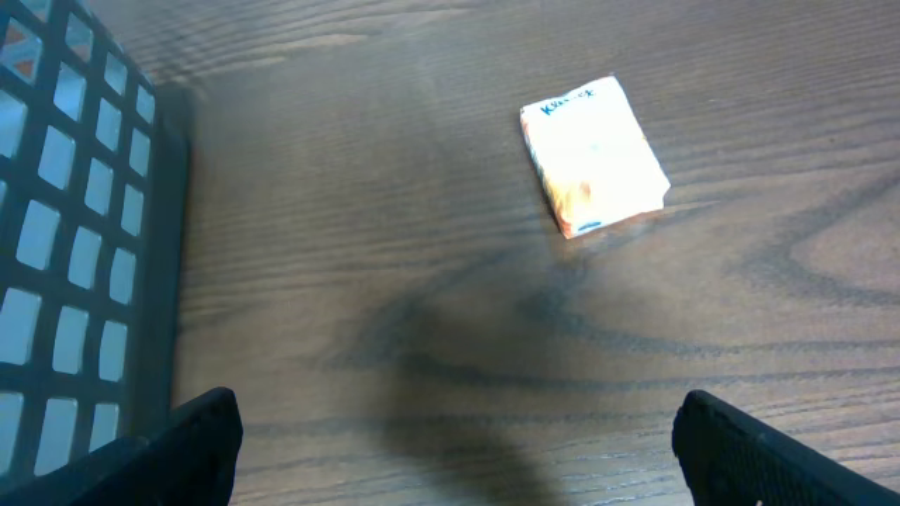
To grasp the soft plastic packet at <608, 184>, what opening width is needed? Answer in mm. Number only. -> 54
